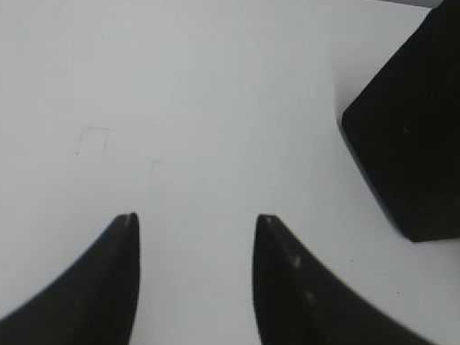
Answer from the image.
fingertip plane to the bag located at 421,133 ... 25.9 centimeters
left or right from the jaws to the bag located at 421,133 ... Right
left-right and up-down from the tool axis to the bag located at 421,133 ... Right 19.6 centimeters; down 6.5 centimeters
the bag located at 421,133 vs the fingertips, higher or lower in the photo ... Higher
